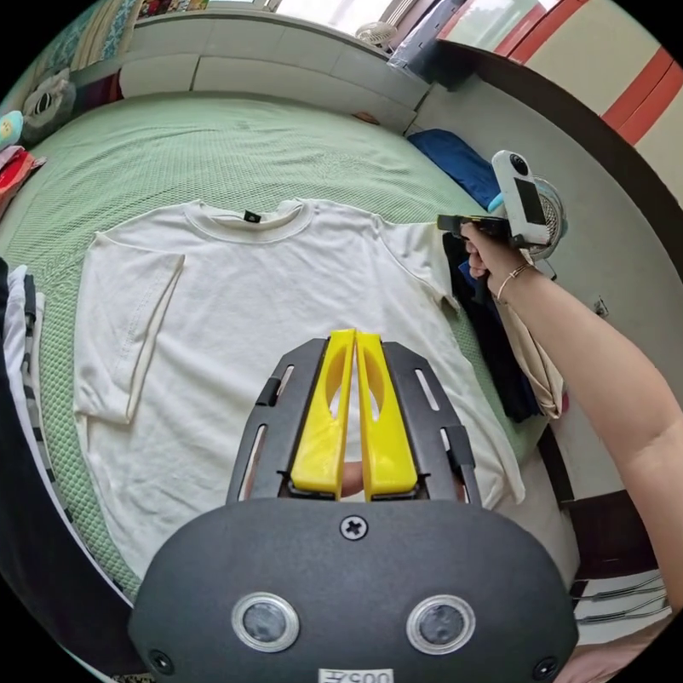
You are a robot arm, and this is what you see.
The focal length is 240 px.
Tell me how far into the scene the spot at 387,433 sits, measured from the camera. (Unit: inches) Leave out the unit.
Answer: 3.0
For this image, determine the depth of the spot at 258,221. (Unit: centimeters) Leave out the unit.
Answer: 33.6
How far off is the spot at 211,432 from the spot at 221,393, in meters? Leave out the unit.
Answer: 0.042
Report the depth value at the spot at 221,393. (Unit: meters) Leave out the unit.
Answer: 0.234
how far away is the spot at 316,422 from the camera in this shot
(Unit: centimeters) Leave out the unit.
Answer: 7.9
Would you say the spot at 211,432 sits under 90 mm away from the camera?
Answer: Nope
